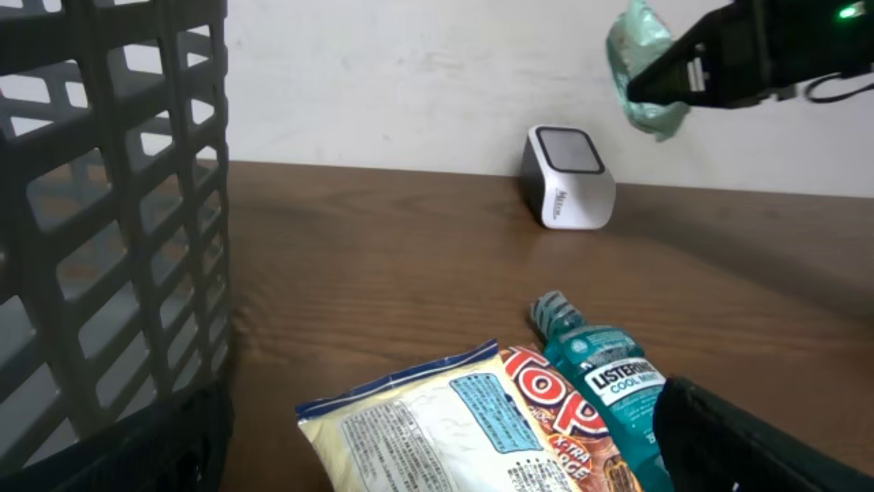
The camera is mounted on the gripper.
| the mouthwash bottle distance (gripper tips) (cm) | 21 |
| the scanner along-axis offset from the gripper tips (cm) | 40 |
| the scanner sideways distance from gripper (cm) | right 14 |
